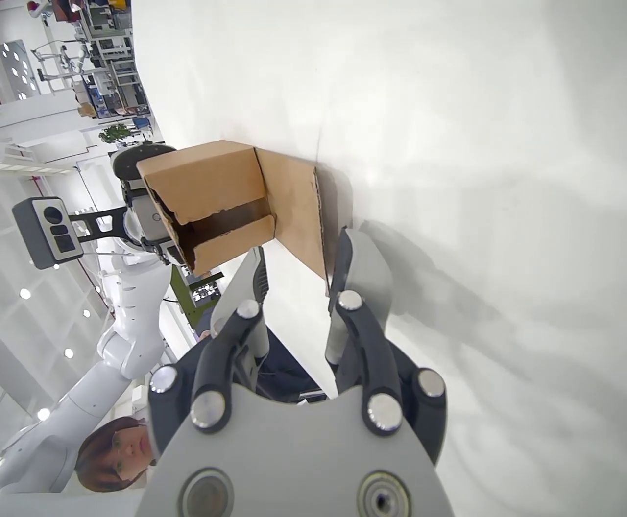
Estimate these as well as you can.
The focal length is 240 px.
Query: What depth does the camera see the surface at (444, 351) at?
Result: 9.1 cm
Query: Report the depth value at the surface at (424, 269).
Result: 8.3 cm
Query: Does the camera see the surface at (387, 281) at a greater distance than the surface at (269, 144)? Reply YES or NO.
Result: NO
Query: What's the range from the camera to the surface at (433, 275)?
Result: 8.1 cm
Query: Judging by depth only, is the surface at (355, 131) nearer to the viewer than the surface at (135, 132)? Reply YES or NO.
Result: YES
